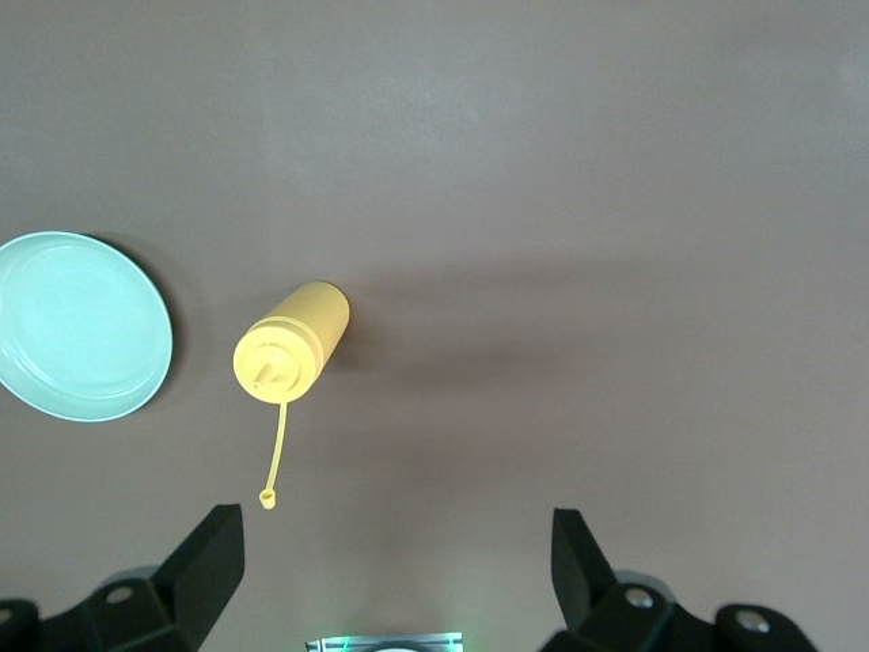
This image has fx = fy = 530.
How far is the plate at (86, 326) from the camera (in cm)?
56.7
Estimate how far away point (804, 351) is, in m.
0.561
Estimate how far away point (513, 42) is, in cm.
47.7
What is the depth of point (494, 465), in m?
0.596
